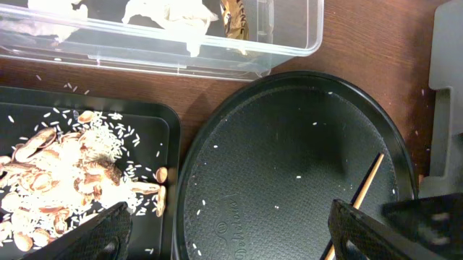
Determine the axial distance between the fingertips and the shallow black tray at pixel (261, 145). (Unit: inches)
approx. 7.7 inches
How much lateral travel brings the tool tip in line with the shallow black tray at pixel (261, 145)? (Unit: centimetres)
right 3.9 centimetres
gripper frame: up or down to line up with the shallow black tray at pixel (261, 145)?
down
